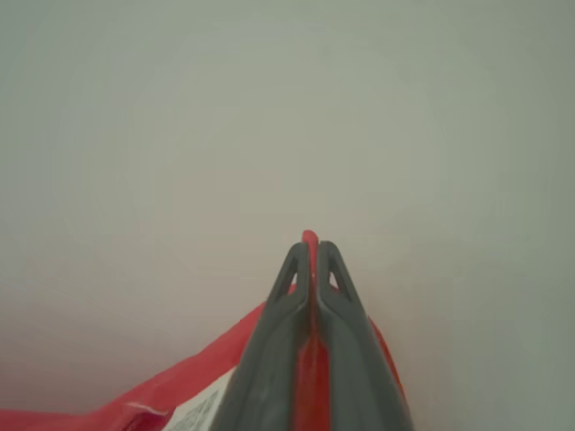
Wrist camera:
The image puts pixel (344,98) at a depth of 0.18 m.
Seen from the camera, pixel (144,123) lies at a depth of 0.24 m.
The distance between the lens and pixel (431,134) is 0.16 m.
